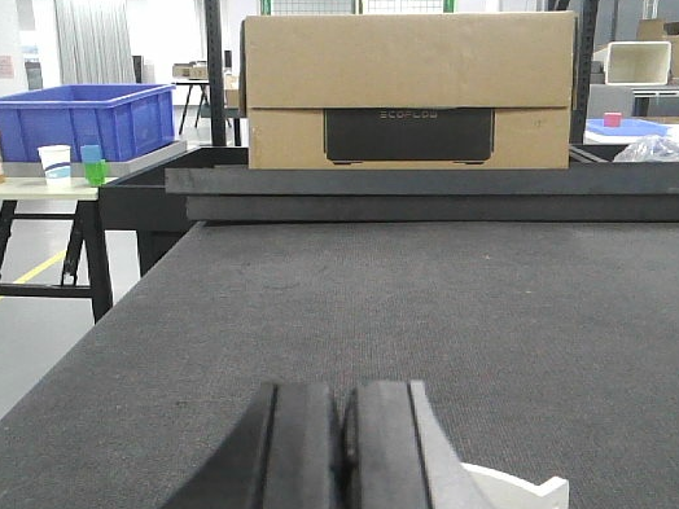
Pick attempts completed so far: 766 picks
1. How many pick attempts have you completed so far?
I have completed 766 picks so far.
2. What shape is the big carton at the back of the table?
A wide rectangular box
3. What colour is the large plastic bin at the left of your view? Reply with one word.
Blue
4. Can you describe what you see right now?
I see my gripper over a mostly empty dark tabletop, with a large cardboard box on a black ledge behind it and plastic bins, cups and tables in a bright workspace beyond.
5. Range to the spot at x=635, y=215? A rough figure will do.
94 cm
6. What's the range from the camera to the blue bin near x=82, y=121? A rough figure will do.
148 cm
